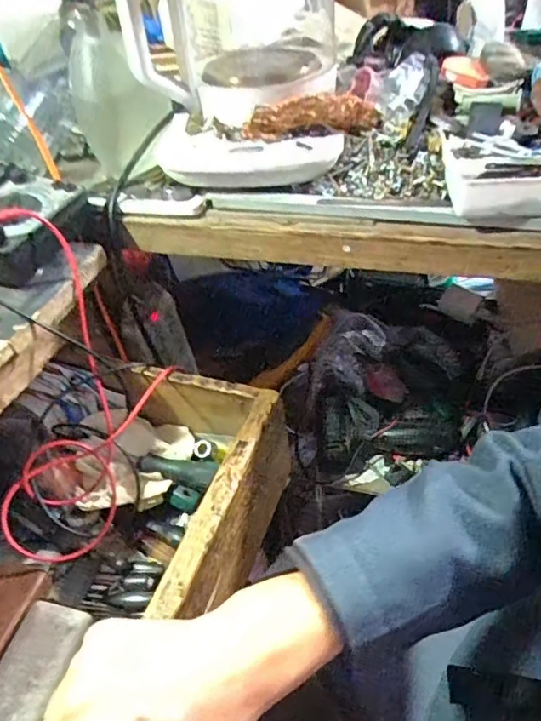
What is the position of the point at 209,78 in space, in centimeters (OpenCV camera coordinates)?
(-5.5, -25.8, 56.3)

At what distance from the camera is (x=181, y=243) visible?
53.0cm

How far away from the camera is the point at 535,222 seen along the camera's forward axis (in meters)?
0.424

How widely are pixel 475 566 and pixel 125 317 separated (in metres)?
0.421

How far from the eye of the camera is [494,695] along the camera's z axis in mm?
403

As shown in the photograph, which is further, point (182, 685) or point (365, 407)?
point (365, 407)

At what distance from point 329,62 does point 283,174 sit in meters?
0.152

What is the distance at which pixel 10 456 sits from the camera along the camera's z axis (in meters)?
0.533

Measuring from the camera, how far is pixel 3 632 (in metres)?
0.407

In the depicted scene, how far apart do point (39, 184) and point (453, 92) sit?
0.378 meters

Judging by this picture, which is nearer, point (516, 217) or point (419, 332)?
point (516, 217)

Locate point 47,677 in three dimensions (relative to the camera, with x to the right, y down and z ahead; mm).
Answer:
(-163, 233, 382)

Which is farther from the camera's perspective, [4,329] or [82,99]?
[82,99]

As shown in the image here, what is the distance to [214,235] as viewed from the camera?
1.698ft

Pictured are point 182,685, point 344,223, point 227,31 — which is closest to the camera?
point 182,685

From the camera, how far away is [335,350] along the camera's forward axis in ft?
2.612

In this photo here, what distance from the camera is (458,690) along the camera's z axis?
1.411 ft

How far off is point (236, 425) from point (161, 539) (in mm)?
124

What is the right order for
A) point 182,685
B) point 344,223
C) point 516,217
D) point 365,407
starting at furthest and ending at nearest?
point 365,407 → point 344,223 → point 516,217 → point 182,685

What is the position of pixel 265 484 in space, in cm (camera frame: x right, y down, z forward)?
(-0.5, 18.0, 76.5)

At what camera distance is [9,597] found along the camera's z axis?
42.7 cm

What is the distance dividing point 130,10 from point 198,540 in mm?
427

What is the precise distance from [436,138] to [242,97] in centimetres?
17.7
